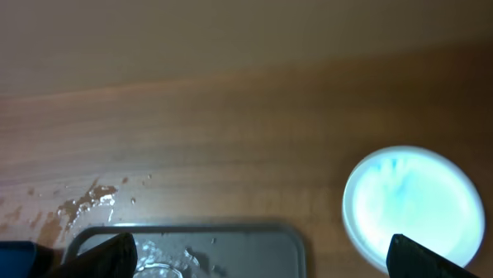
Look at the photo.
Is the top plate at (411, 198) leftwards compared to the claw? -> No.
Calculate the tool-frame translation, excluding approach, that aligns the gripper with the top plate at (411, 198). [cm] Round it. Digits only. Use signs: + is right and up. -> [23, -17]
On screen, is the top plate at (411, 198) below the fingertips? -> No.
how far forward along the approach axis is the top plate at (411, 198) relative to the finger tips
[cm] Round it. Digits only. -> 27
